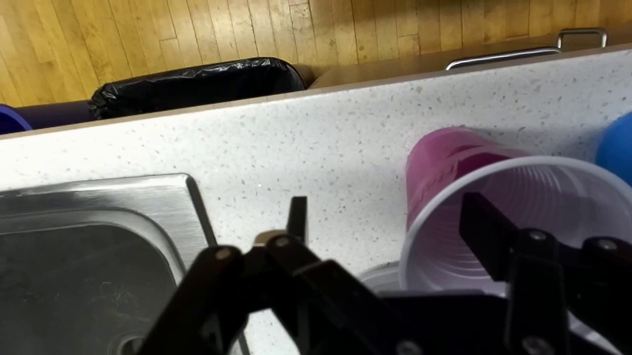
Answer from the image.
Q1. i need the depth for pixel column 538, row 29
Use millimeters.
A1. roughly 999 mm

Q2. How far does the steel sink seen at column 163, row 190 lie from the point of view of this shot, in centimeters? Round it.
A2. roughly 27 cm

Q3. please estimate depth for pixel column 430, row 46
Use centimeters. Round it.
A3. roughly 104 cm

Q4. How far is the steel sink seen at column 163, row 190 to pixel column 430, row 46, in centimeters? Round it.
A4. roughly 96 cm

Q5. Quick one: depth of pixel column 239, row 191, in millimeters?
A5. roughly 272 mm

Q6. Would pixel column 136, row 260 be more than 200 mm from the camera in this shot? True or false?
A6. true

